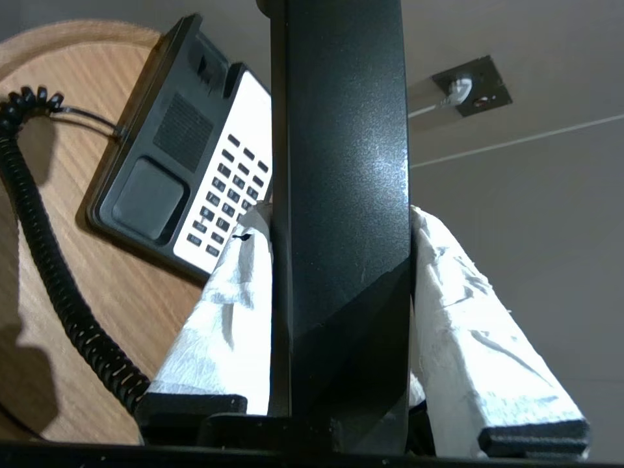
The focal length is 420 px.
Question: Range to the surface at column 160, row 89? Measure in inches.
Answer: approx. 13.5 in

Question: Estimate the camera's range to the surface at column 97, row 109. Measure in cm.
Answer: approx. 33.8 cm

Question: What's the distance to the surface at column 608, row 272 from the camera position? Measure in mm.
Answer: approx. 788 mm

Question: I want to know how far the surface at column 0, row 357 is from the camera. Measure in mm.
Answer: approx. 263 mm

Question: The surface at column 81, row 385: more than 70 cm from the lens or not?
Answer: no

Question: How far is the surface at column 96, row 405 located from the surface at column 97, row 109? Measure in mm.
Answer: approx. 231 mm

